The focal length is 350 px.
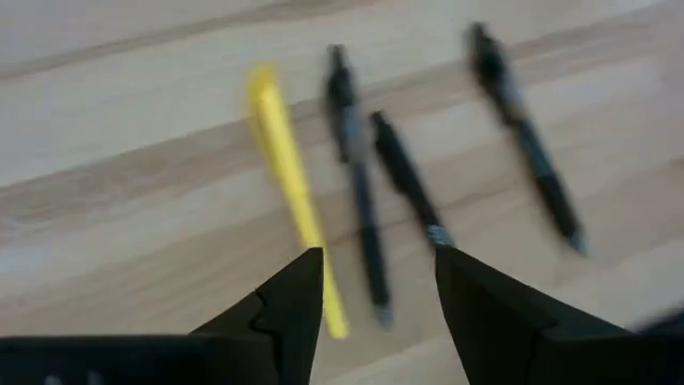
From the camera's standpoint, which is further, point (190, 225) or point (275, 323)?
point (190, 225)

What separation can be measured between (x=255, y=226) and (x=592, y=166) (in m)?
0.207

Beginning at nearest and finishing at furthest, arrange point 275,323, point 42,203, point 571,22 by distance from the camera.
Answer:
point 275,323
point 42,203
point 571,22

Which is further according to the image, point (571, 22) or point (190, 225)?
point (571, 22)

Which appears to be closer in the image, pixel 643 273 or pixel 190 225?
pixel 190 225

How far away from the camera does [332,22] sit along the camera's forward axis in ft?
0.569

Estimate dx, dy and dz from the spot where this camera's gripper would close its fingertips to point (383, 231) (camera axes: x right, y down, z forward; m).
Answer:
(0.011, 0.000, 0.080)

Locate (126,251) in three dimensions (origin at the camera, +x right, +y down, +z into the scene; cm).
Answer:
(-10.4, 2.7, 16.4)

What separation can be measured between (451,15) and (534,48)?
55mm

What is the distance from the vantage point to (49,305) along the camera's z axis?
0.159 metres

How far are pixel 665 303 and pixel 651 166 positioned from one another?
3.84 inches

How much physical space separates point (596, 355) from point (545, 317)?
0.016 m

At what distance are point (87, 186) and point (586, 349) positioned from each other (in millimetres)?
190

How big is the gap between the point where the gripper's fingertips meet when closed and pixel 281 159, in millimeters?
82

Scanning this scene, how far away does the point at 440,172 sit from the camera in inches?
7.62

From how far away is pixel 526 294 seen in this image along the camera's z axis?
0.235 feet

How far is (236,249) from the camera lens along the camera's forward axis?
175 millimetres

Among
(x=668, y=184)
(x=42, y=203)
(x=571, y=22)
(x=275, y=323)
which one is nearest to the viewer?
(x=275, y=323)

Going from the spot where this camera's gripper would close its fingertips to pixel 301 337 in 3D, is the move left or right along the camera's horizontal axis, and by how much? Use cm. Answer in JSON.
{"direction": "left", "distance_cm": 1.9}

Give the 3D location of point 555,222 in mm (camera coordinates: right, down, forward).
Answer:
(130, 17, 213)

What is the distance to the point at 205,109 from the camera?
16.5 centimetres

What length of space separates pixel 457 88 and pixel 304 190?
0.102 meters

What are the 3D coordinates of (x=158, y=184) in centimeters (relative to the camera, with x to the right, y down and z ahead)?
(-8.9, -0.6, 16.4)

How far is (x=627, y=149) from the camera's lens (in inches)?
8.64

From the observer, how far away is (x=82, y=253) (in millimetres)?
160

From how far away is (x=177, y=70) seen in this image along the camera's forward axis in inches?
6.33

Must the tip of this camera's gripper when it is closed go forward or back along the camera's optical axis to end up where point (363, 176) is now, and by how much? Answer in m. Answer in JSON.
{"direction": "forward", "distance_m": 0.072}
